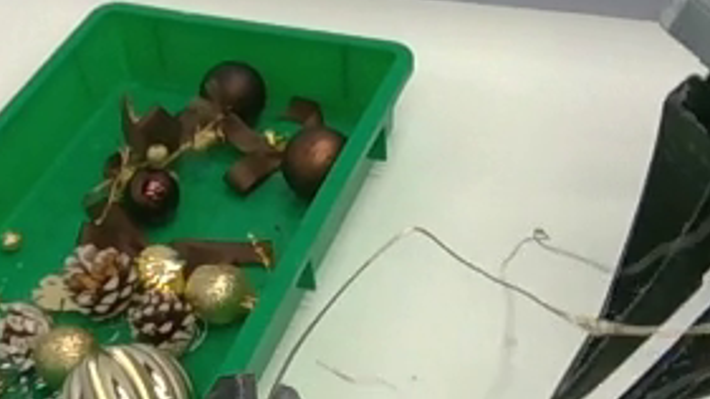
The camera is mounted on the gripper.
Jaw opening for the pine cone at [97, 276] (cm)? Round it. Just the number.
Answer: 4
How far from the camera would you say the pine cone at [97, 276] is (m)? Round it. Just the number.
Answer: 0.58
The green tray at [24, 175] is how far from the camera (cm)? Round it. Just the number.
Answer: 68
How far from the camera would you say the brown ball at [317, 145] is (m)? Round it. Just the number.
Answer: 0.63
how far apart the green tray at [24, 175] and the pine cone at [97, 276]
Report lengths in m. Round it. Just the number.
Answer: 0.14
